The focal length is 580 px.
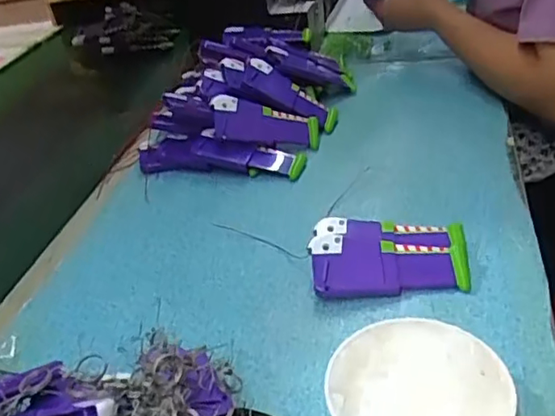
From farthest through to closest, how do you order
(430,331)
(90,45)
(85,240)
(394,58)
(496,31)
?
(90,45) > (394,58) > (496,31) > (85,240) > (430,331)

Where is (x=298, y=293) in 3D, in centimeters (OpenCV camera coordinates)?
(1.6, 6.7, 45.5)

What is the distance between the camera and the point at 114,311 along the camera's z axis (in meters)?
0.466

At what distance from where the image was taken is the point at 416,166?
57.1 cm

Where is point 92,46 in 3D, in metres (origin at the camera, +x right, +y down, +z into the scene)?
(-0.340, -0.297, 1.065)

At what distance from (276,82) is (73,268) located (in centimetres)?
29.9

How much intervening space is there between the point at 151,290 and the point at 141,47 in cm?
66.2

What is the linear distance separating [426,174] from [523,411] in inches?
10.23

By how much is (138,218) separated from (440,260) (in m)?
0.294

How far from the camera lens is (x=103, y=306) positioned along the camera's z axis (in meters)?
0.472

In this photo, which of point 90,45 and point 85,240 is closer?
point 85,240

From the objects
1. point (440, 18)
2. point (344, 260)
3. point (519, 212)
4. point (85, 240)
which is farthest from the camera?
point (440, 18)

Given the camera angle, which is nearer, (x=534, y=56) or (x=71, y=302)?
(x=71, y=302)

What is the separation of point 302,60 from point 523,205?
13.33 inches

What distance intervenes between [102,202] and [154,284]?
0.161 metres

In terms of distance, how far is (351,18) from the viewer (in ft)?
2.926

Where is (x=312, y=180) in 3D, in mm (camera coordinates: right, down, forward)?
(36, -28, 591)

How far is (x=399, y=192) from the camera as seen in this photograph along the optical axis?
0.547 meters

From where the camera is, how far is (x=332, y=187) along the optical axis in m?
0.573

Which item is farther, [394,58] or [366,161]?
[394,58]

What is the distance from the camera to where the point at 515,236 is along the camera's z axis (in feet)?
1.585

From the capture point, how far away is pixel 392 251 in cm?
45.0

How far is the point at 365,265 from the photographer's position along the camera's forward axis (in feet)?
1.467
